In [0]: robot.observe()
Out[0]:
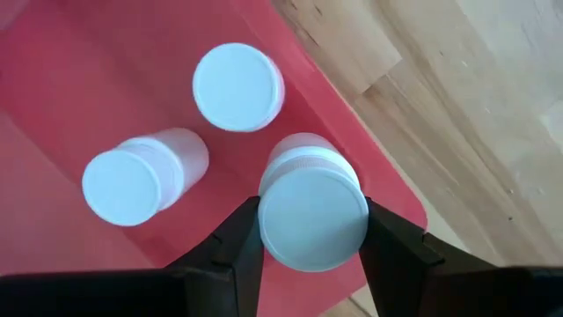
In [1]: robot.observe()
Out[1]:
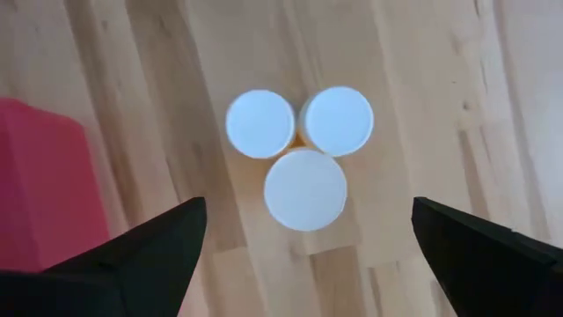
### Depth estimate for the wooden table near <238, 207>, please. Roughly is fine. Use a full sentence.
By my estimate, the wooden table near <238, 207> is 0.22 m from the camera.

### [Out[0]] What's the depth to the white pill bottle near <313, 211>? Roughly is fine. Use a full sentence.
In camera coordinates, the white pill bottle near <313, 211> has a depth of 0.09 m.

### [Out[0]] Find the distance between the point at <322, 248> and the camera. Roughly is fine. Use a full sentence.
Measured from the camera, the point at <322, 248> is 0.09 m away.

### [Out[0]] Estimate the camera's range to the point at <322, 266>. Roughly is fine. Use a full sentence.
The range from the camera to the point at <322, 266> is 0.09 m.

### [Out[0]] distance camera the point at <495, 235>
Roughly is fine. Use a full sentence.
The point at <495, 235> has a depth from the camera of 0.20 m.

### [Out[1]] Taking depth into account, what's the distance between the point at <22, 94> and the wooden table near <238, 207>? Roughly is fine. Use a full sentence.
The segment joining the point at <22, 94> and the wooden table near <238, 207> has a length of 0.19 m.

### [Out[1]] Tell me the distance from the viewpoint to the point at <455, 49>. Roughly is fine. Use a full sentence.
Along the camera's viewing axis, the point at <455, 49> is 0.21 m out.

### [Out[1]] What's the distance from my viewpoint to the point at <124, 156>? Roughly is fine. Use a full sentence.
Relative to the camera, the point at <124, 156> sits at a depth of 0.22 m.

